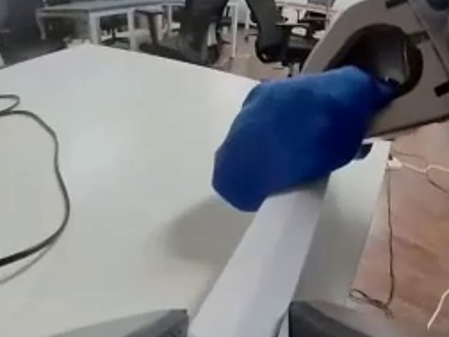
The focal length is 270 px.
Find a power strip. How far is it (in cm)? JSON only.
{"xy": [259, 263], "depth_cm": 11.1}
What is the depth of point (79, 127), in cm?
30.1
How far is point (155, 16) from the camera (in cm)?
183.0
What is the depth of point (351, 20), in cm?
15.8
